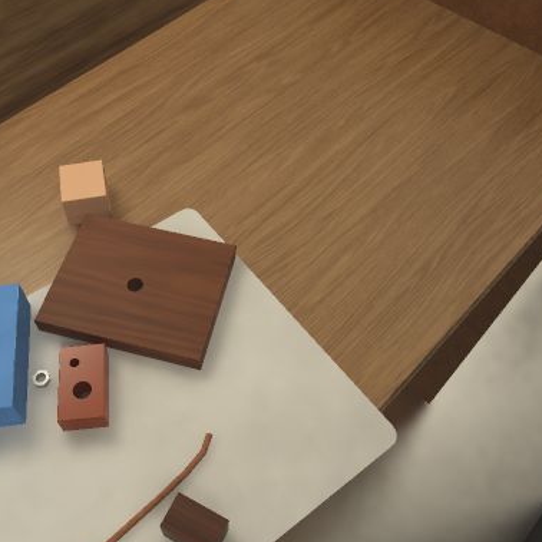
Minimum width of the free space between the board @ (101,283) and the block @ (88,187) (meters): 0.004
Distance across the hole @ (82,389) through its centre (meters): 0.015
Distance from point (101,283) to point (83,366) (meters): 0.084
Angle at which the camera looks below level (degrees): 56
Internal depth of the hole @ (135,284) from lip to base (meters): 0.012
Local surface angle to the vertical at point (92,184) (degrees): 90
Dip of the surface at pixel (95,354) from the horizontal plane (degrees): 0
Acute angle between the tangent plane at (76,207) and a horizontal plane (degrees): 89
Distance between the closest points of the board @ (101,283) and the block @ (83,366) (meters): 0.007
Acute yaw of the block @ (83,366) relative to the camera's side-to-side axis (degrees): 81
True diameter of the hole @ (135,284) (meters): 0.014
